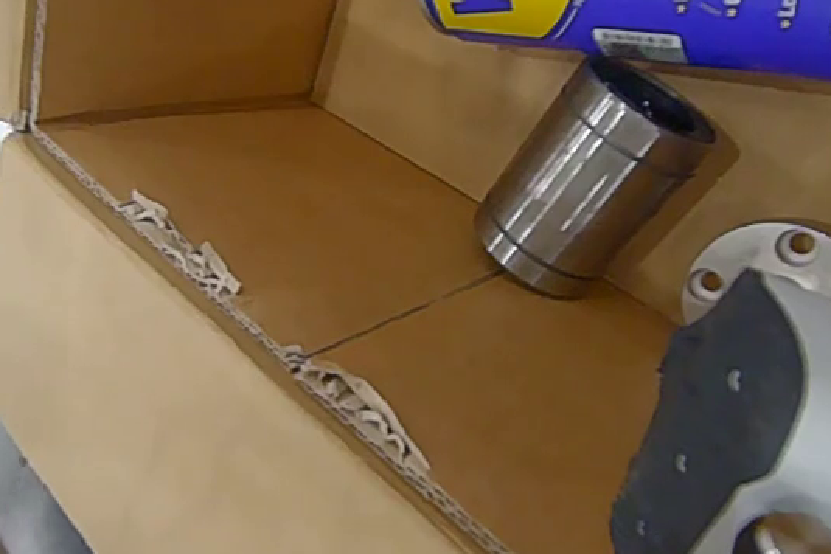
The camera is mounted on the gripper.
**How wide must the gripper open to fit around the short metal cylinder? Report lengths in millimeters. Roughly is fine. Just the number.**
48

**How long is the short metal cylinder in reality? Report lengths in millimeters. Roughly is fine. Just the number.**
84

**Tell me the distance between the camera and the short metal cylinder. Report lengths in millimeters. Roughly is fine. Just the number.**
243

